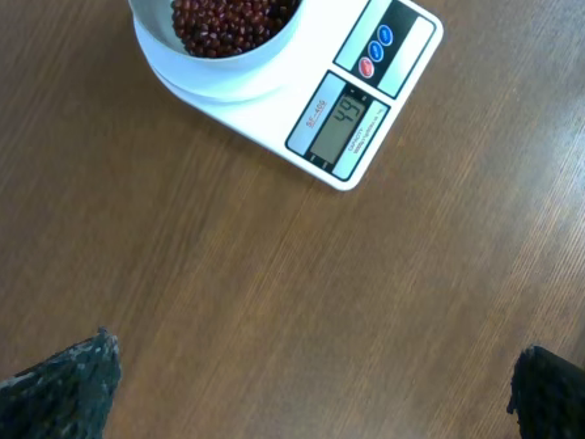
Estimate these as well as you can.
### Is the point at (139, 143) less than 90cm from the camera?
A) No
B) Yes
B)

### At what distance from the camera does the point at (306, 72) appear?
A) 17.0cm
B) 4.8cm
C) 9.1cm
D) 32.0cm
D)

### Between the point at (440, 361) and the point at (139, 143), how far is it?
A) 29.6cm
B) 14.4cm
A)

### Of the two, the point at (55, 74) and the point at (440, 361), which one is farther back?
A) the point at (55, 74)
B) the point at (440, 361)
A)

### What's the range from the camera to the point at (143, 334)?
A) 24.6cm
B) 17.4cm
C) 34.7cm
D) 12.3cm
C)

